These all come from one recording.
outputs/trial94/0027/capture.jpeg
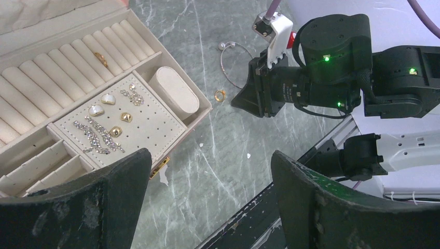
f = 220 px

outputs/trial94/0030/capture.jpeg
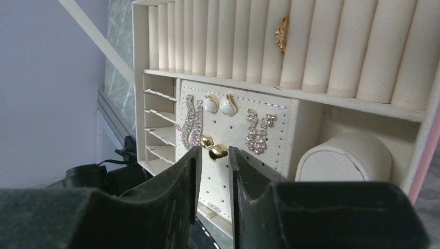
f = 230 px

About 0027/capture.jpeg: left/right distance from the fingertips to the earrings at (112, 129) left: 10.8 cm
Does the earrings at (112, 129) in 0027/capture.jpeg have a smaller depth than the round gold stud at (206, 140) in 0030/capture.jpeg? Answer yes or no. no
